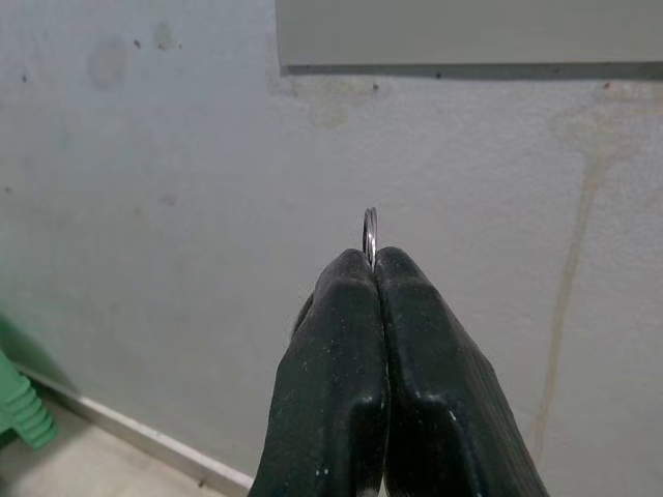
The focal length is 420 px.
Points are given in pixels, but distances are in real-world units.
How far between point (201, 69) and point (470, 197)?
29.3 cm

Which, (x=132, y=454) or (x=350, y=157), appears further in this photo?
(x=132, y=454)

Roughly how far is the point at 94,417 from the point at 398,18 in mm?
1038

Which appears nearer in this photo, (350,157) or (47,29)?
(350,157)

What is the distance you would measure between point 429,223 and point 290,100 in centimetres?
17.2

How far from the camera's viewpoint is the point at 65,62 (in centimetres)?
50.7

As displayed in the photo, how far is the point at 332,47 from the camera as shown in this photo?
350 millimetres

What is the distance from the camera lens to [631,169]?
11.62 inches

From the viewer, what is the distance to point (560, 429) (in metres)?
0.417

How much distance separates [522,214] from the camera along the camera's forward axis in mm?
342

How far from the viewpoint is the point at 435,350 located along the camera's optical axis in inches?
2.46

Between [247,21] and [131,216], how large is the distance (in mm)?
334

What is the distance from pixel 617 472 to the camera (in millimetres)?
412

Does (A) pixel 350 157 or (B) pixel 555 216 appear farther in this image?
(A) pixel 350 157

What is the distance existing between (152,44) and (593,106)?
0.415 metres

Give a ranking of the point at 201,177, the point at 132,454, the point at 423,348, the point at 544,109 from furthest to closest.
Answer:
the point at 132,454 → the point at 201,177 → the point at 544,109 → the point at 423,348

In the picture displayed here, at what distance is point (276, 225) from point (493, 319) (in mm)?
246

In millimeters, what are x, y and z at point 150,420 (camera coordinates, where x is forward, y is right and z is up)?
(856, -375, -365)

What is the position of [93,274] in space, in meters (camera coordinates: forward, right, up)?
(0.701, -0.404, -0.051)

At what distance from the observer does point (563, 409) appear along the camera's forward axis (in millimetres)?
406

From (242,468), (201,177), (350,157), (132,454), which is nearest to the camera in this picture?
(350,157)

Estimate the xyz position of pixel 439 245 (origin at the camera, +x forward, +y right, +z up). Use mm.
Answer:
(387, 100, -1)

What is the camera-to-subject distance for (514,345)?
398 mm
